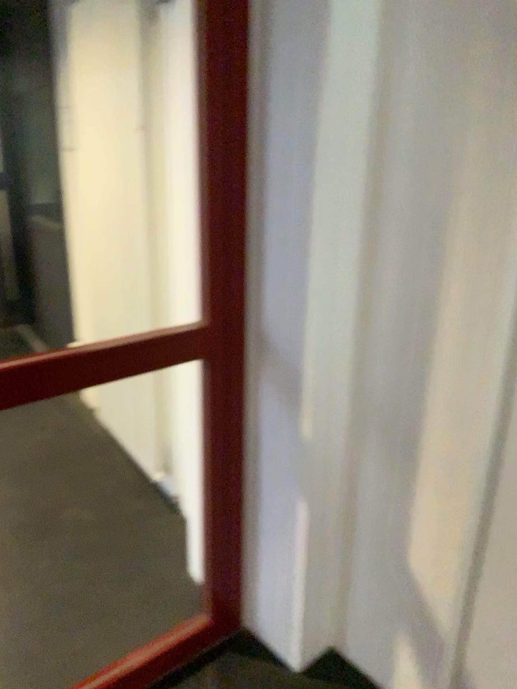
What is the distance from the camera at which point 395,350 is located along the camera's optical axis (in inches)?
57.2

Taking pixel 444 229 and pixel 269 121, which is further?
pixel 269 121

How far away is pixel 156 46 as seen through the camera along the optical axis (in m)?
1.96

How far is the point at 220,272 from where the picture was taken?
1.57 metres

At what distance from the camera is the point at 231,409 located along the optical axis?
172 centimetres

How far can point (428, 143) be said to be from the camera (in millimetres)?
1278

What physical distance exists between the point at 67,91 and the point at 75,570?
6.62 feet

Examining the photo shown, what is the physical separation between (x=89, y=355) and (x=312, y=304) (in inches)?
22.3

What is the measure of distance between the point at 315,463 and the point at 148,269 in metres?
1.05

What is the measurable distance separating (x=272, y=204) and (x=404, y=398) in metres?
0.59

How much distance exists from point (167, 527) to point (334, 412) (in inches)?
47.6

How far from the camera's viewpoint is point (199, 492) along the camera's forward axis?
69.5 inches

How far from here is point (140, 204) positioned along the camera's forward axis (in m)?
2.21

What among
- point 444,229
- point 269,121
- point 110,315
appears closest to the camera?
point 444,229

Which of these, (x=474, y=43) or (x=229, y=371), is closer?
(x=474, y=43)

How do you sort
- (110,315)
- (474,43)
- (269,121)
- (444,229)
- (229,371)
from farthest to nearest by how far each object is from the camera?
(110,315) > (229,371) > (269,121) > (444,229) > (474,43)

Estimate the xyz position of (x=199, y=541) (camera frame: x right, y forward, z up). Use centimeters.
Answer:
(-18, 181, -64)

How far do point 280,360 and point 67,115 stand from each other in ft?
5.75

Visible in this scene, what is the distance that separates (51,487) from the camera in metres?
2.76

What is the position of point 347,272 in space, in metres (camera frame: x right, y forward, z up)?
(0.23, 1.50, 0.17)

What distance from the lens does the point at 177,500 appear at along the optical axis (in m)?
2.53

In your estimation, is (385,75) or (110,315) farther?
(110,315)

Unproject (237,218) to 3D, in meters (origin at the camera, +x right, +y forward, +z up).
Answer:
(-0.05, 1.54, 0.32)
